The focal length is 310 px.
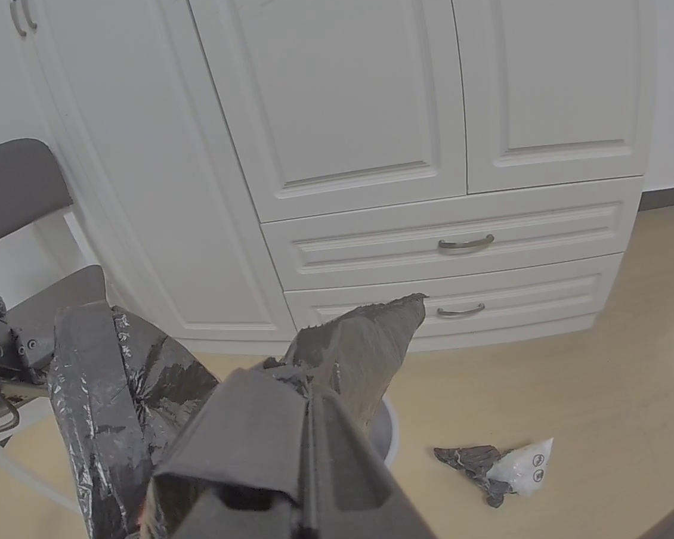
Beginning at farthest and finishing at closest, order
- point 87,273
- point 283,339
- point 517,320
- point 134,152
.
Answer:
1. point 283,339
2. point 517,320
3. point 87,273
4. point 134,152

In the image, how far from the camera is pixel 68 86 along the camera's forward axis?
421 millimetres

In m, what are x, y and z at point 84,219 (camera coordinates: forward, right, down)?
(0.634, -0.652, -0.115)

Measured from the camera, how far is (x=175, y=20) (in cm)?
36.2

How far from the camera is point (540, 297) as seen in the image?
0.666 metres

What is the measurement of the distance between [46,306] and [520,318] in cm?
109.4

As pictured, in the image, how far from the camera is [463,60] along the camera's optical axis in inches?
15.48

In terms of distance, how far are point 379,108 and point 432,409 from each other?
2.110 ft

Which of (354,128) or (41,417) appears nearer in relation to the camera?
(354,128)

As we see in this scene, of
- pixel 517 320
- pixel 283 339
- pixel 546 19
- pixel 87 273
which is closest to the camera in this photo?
pixel 546 19

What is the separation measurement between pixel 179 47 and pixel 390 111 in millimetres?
374

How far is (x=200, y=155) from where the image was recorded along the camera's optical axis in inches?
20.31

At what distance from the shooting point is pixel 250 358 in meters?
0.893

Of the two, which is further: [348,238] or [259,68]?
[348,238]

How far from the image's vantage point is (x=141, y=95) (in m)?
0.441

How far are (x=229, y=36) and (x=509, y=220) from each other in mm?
592

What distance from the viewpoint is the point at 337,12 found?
361 mm

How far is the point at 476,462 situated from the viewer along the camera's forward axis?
0.489m

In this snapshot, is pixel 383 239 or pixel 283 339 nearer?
pixel 383 239

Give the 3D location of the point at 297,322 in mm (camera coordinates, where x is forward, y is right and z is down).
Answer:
(775, -96, 135)

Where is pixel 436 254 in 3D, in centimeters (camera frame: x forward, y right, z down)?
(61.6, 20.1, -2.7)

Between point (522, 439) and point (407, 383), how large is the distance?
0.296 meters

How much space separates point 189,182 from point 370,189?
354mm
